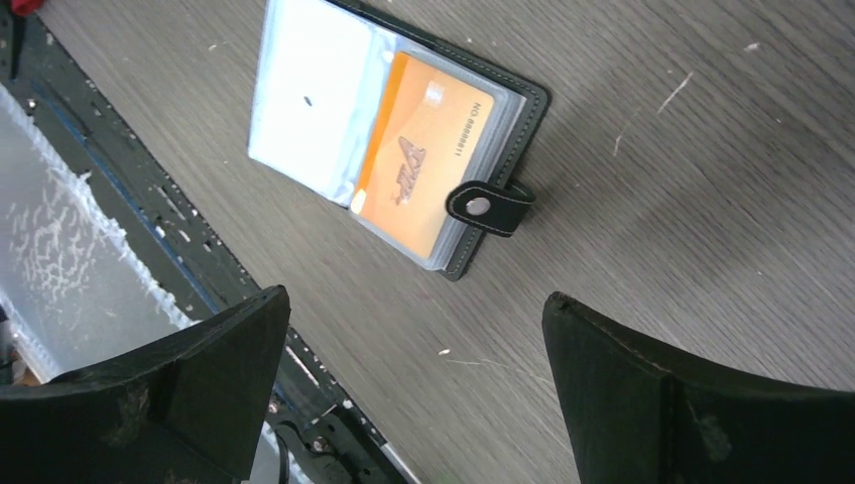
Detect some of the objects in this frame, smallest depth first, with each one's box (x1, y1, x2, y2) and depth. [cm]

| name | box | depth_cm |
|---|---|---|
| black card holder | [327, 0, 551, 281] | 17.8 |
| orange card | [351, 52, 494, 259] | 19.7 |

